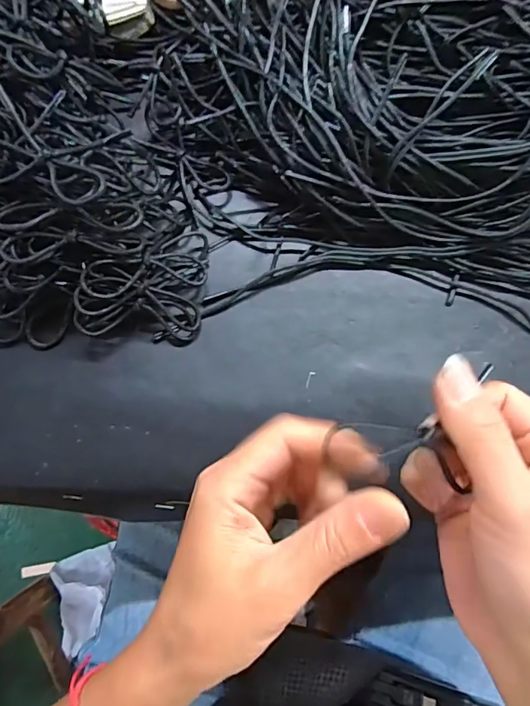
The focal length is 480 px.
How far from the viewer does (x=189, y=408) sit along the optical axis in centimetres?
28.0

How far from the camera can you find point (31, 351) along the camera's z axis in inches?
10.87

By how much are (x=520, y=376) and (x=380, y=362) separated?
84mm

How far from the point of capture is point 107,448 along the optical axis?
268mm

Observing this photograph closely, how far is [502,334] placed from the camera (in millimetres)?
302

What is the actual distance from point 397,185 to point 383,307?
7.3 cm

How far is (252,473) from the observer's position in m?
0.19

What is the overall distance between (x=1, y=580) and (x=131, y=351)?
860mm

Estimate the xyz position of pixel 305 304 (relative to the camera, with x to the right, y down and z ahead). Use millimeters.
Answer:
(25, -30, 296)

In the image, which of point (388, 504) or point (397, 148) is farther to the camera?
point (397, 148)

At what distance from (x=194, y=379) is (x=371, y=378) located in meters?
0.10

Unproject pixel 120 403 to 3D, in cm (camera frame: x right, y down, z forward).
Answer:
(-8.4, 3.0, 27.4)

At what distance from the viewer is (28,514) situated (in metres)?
0.91

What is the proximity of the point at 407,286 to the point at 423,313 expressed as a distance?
0.065 feet

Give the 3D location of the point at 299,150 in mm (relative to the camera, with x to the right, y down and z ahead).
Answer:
(20, -118, 281)

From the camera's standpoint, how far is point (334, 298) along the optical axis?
29.8cm

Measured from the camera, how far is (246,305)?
0.30 meters

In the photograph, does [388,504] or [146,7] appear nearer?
[388,504]

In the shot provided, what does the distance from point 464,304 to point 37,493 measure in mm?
279

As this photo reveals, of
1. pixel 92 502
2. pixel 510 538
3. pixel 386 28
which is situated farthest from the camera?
pixel 386 28

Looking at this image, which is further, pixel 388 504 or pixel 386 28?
pixel 386 28

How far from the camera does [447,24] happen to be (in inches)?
11.53

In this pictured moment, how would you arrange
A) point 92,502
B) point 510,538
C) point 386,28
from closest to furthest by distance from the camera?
1. point 510,538
2. point 92,502
3. point 386,28
